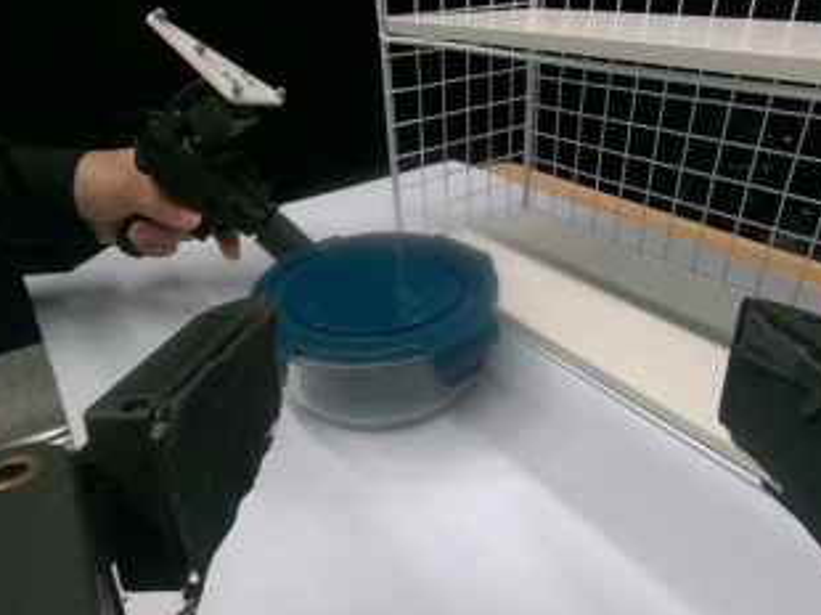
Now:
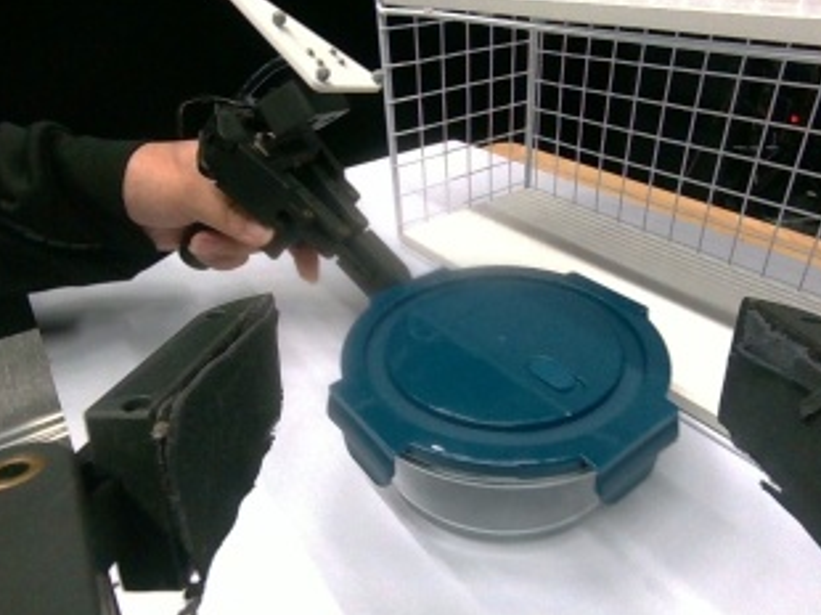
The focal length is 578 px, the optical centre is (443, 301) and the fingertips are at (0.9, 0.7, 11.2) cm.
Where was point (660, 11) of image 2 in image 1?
[652, 47]
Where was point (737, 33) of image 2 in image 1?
[726, 68]
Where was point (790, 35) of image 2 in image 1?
[775, 72]
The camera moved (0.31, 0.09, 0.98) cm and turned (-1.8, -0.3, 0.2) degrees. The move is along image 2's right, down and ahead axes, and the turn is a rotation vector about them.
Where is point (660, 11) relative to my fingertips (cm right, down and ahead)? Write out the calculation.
Same point in image 1: (652, 47)
Lens distortion: small
Without the rotation = (652, 47) rotated by (1.8, 0.3, -0.2) degrees = (658, 24)
Disparity in y = 24 − 11 = 13 px
Pixels from centre = 24 − 301 = -277 px
Depth = (focal length × move down − pixels from centre × move ahead) / disparity = (578 × 0.09 − (-277) × 0.98) / 13 = (52.02 − (-271.46)) / 13 = 323.48 / 13 = 24.9 cm
Right of the camera = (x − centre x) × depth / focal length = (660 − 443) × 24.9 / 578 = 9.3 cm
Down from the camera = (y − centre y) × depth / focal length = (11 − 301) × 24.9 / 578 = -12.5 cm
Offset = (right, down, depth) − fingertips = (9.3, -12.5, 24.9) − (0.9, 0.7, 11.2) = (8.4, -13.2, 13.7) cm
Is that point where the fingertips would close? no
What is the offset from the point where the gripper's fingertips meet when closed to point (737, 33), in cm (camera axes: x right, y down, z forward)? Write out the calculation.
Same point in image 1: (726, 68)
Lens distortion: small, but the parallax is too slight for a reliable depth
Estimated depth ≈ 22.5 cm
Right of the camera ≈ 11.6 cm
Down from the camera ≈ -10.6 cm
Offset = (right, down, depth) − fingertips = (11.6, -10.6, 22.5) − (0.9, 0.7, 11.2) = (10.7, -11.3, 11.3) cm
Is that point where the fingertips would close? no
